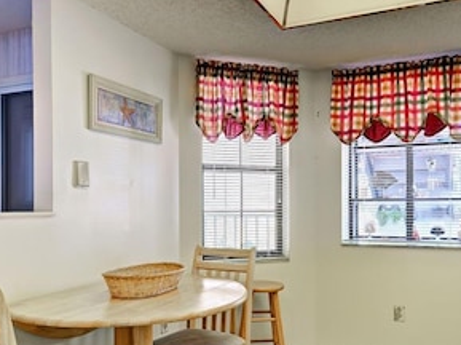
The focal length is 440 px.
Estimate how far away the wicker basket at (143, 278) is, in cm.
198.3
